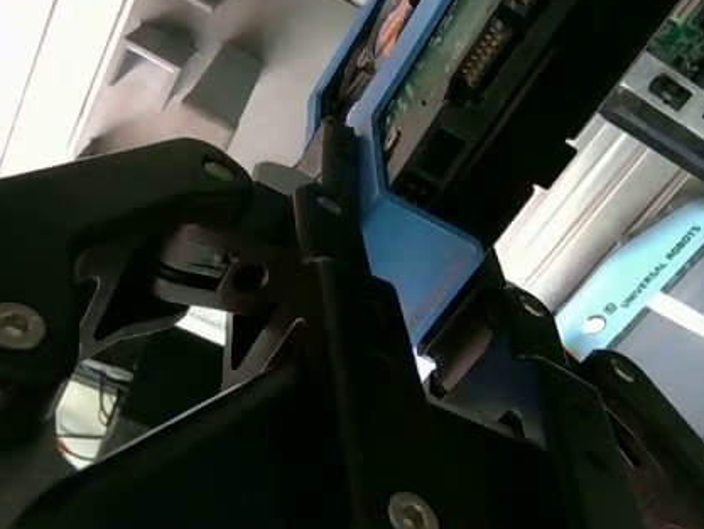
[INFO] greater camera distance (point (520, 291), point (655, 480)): Point (520, 291).
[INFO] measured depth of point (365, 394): 80 millimeters.
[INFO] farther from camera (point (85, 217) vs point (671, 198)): Point (671, 198).
